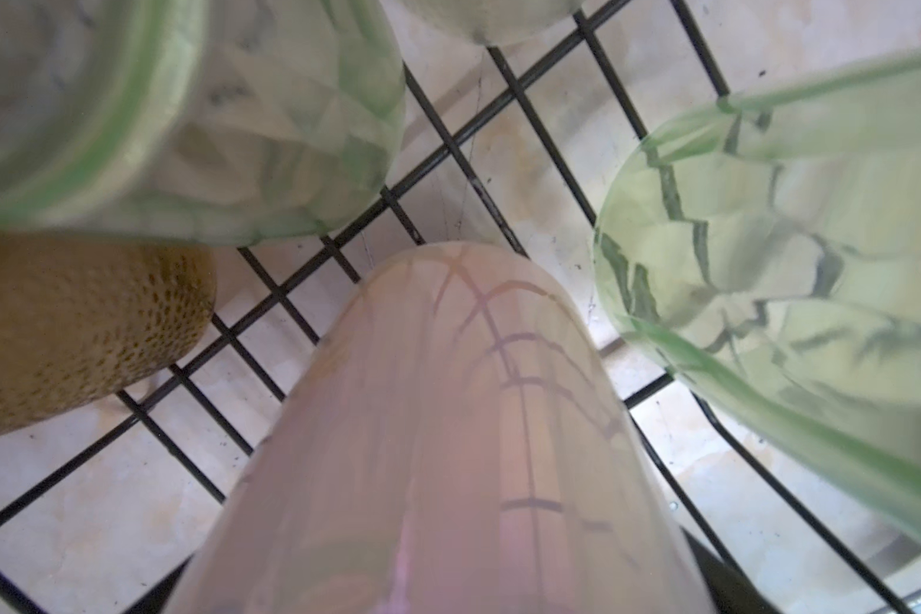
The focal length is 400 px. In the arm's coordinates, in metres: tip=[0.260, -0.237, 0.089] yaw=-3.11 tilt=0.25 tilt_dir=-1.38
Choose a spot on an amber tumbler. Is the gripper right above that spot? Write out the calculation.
Amber tumbler: at (30, 330)
Spot straight below the gripper: (454, 398)
Error right in the image: about -0.091 m
Error up in the image: about 0.048 m
Image right, in the arm's axes = (cos(yaw), sin(yaw)) = (cos(-3.11), sin(-3.11)) = (-1.000, -0.032)
Image up, in the arm's axes = (-sin(yaw), cos(yaw)) = (0.032, -1.000)
Move = error right * image right + error up * image up = -0.091 * (-1.000, -0.032) + 0.048 * (0.032, -1.000) = (0.093, -0.045) m
Goal = tip + move = (0.260, -0.237) + (0.093, -0.045) = (0.353, -0.282) m
Length of the move = sqrt(0.093^2 + (-0.045)^2) = 0.103 m
Lined up (within 0.02 m)? 0.103 >= 0.02, so no
